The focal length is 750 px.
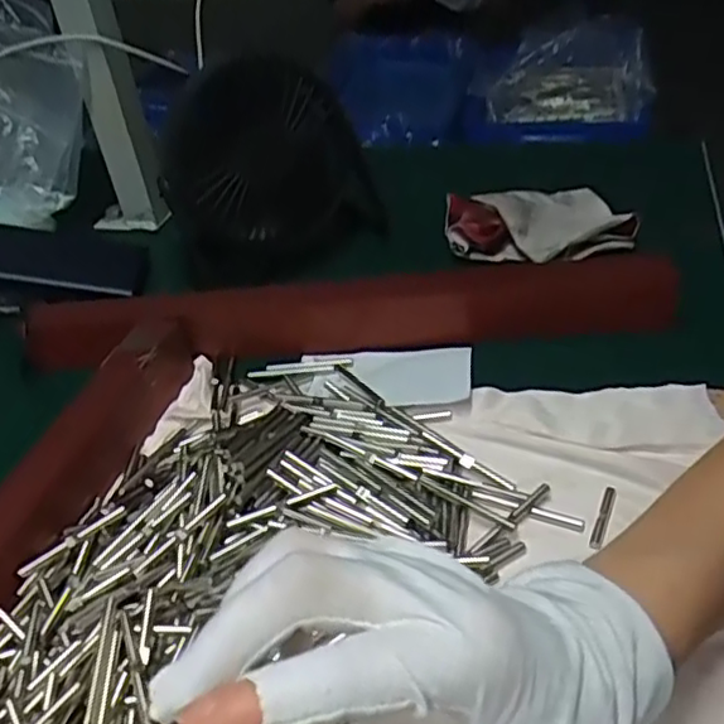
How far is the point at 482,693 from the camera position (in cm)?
18.7

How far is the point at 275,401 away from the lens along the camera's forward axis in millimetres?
433

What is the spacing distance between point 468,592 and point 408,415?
20.4cm

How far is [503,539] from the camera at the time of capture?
34.1 cm

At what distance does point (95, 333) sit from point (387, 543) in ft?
0.964

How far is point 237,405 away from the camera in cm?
43.2

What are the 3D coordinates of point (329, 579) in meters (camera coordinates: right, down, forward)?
(-0.008, 0.057, 0.195)

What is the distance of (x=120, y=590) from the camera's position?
338 mm

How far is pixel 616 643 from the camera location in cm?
22.9

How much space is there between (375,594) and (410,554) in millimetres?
35

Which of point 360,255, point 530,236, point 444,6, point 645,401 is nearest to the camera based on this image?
point 645,401

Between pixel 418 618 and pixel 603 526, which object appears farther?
pixel 603 526

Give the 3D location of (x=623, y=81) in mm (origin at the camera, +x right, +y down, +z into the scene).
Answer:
(430, -461, 1232)

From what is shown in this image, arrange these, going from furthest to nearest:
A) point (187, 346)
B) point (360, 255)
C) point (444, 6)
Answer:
point (444, 6) > point (360, 255) > point (187, 346)

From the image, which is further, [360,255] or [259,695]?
[360,255]

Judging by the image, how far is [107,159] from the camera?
585mm

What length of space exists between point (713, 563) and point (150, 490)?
0.259 metres

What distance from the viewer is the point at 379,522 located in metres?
0.348

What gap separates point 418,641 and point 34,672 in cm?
19.5

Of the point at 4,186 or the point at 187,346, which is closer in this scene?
the point at 187,346

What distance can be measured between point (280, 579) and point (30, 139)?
0.505m

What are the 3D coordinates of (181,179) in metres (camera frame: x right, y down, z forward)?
(-0.119, -0.120, 0.494)

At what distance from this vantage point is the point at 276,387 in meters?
0.439
